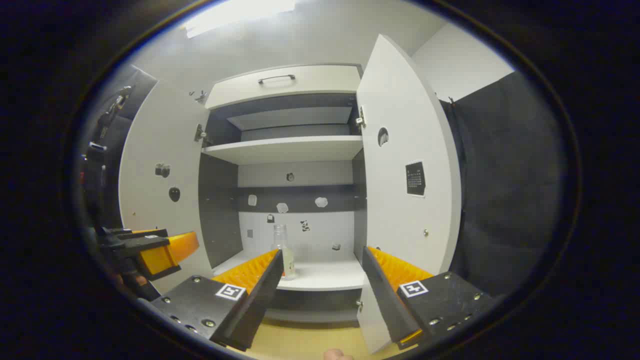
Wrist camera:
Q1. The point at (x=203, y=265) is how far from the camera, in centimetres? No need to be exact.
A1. 32 centimetres or so.

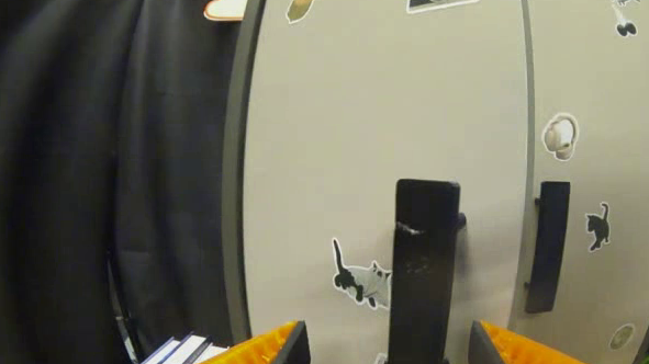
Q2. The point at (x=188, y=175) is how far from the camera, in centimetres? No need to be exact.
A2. 70 centimetres or so.

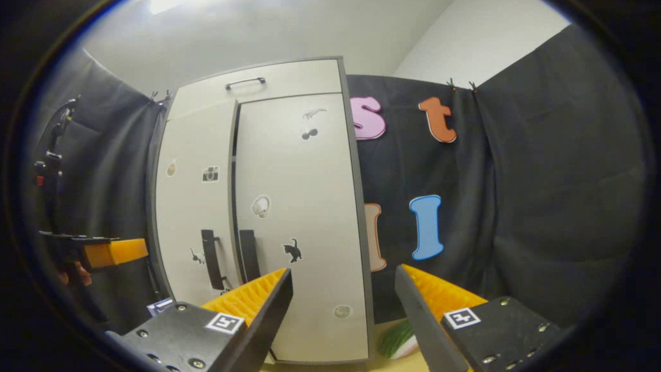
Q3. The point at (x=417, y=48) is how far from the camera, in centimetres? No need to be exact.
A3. 153 centimetres or so.

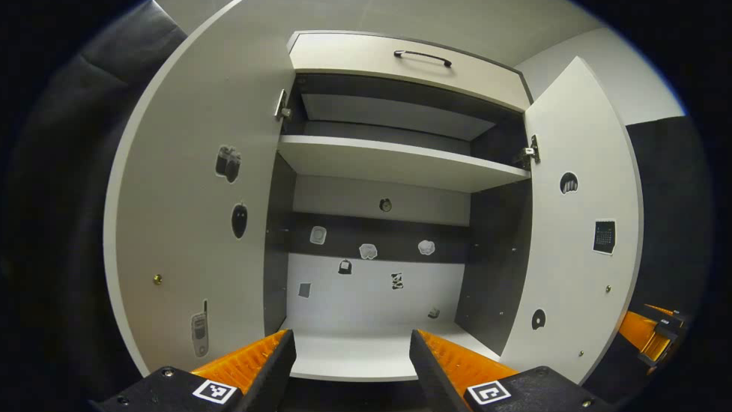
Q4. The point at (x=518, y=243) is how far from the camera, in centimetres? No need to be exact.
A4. 41 centimetres or so.

